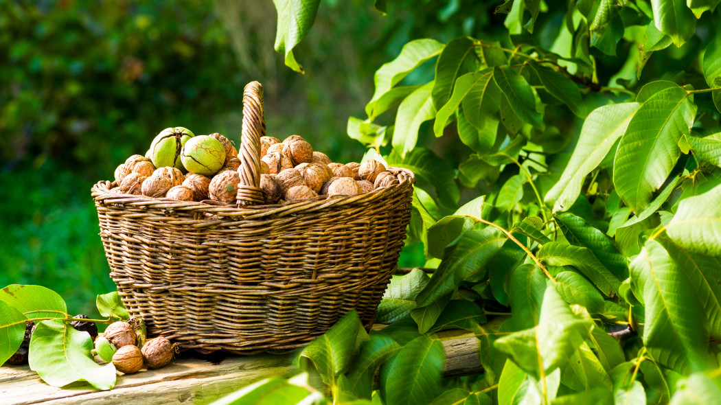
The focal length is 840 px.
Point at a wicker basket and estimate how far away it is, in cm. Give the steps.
Pixel: (253, 257)
Endpoints: (110, 265), (399, 248)
Size in the image = √((399 − 110)² + (265 − 248)²) = 289 px
Actual size ≈ 32.4 cm
Distance from the camera = focal length × actual size ÷ size in the image = 840 × 32.4 ÷ 289 = 94.2 cm
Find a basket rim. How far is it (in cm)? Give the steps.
Pixel: (249, 211)
Endpoints: (97, 204), (414, 182)
Size in the image = √((414 − 97)² + (204 − 182)²) = 318 px
Actual size ≈ 34.1 cm
Distance from the camera = focal length × actual size ÷ size in the image = 840 × 34.1 ÷ 318 = 90.1 cm
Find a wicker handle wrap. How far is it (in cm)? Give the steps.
Pixel: (251, 145)
Endpoints: (248, 204), (255, 82)
Size in the image = √((255 − 248)² + (204 − 82)²) = 122 px
Actual size ≈ 13.4 cm
Distance from the camera = focal length × actual size ÷ size in the image = 840 × 13.4 ÷ 122 = 92.3 cm
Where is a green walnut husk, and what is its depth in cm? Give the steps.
Pixel: (169, 147)
Endpoints: (155, 165), (184, 128)
Size in the image = √((184 − 155)² + (165 − 128)²) = 47 px
Actual size ≈ 5.8 cm
Distance from the camera = focal length × actual size ÷ size in the image = 840 × 5.8 ÷ 47 = 103.7 cm
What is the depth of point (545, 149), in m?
1.285
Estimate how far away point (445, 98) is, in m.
1.098
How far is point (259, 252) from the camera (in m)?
0.915
